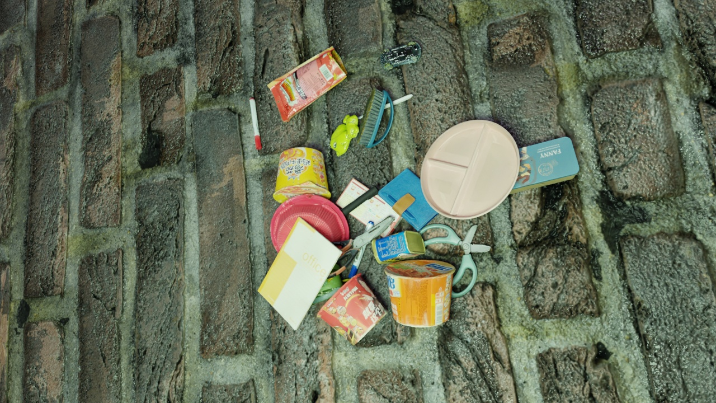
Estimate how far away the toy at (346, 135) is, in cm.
127.3
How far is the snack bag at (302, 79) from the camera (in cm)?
132.8
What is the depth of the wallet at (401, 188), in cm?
118.6
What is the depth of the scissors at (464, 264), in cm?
116.0
